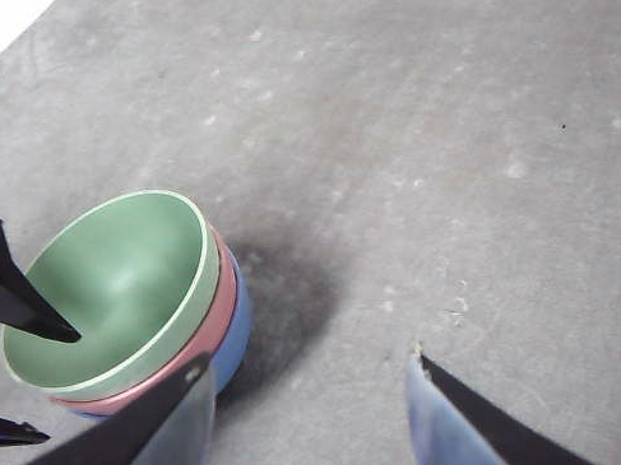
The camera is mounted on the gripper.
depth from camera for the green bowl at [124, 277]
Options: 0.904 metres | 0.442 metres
0.442 metres
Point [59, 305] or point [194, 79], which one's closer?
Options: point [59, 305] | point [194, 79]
point [59, 305]
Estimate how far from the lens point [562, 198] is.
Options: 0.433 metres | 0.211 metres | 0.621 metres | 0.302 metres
0.433 metres
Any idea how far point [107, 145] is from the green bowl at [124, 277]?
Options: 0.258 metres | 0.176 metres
0.258 metres
